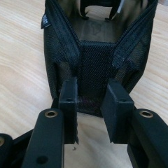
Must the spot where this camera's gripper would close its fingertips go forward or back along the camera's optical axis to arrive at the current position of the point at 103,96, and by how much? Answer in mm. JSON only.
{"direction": "back", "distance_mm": 17}

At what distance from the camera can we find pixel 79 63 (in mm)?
87

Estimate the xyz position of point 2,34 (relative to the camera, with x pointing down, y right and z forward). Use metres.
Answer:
(-0.071, -0.118, 0.212)

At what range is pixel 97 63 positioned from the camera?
0.283 ft

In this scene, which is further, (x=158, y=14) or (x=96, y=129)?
(x=158, y=14)

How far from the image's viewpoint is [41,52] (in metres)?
0.196

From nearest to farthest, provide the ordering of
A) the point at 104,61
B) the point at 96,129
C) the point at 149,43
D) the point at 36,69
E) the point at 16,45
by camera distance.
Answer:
1. the point at 104,61
2. the point at 149,43
3. the point at 96,129
4. the point at 36,69
5. the point at 16,45

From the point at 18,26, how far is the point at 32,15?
42 millimetres

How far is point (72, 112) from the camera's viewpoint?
0.241ft

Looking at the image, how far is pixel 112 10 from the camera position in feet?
0.821

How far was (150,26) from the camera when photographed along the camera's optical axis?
0.109 m

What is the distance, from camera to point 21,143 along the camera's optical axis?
6.4 centimetres

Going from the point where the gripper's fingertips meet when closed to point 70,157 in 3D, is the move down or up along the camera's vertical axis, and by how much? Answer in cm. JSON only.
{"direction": "down", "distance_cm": 5.1}

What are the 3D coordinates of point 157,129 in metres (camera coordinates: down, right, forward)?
(0.018, 0.029, 0.062)

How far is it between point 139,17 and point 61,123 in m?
0.085

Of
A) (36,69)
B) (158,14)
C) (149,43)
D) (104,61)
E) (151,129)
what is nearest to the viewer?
(151,129)

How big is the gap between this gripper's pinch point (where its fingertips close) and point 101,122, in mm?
44

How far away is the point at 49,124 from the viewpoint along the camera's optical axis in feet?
0.205

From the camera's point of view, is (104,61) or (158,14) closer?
(104,61)

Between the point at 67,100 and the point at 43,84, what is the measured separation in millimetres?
96

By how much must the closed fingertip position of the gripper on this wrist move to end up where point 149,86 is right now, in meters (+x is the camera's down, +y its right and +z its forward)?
(-0.004, 0.074, 0.069)

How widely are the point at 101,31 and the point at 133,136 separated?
204 mm

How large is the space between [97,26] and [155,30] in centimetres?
10.5

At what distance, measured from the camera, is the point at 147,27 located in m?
0.107

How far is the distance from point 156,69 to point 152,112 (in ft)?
0.482

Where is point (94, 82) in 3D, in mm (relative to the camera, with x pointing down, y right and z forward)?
(-1, 6, 91)

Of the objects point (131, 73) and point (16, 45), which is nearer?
point (131, 73)
